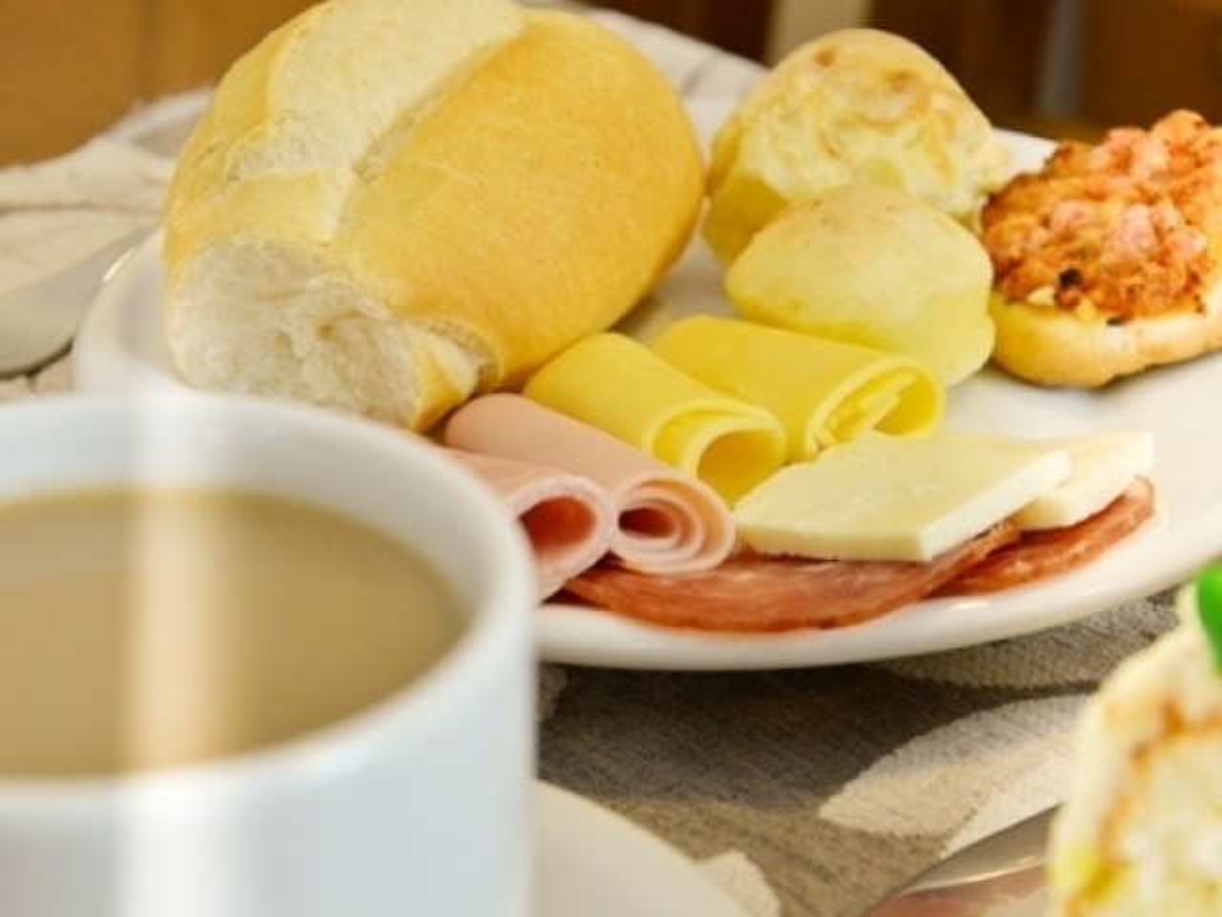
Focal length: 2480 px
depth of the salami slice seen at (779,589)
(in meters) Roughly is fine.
0.45
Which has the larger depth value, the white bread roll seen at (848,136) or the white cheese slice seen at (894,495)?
white bread roll
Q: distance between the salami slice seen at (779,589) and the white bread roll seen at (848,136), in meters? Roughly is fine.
0.20
